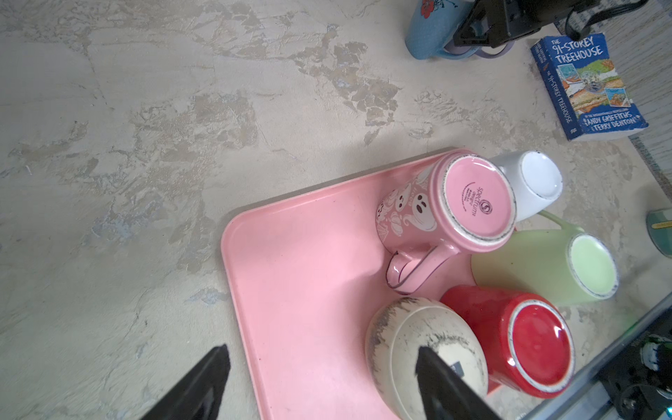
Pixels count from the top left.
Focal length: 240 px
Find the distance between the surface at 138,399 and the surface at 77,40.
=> Around 39 centimetres.
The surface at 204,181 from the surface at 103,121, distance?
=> roughly 13 centimetres
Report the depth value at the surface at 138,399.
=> Around 22 centimetres.
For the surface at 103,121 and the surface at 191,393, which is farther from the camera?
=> Probably the surface at 103,121.
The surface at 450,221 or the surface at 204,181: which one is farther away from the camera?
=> The surface at 204,181 is the farther one.
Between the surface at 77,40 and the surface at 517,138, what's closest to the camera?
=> I'd say the surface at 77,40.
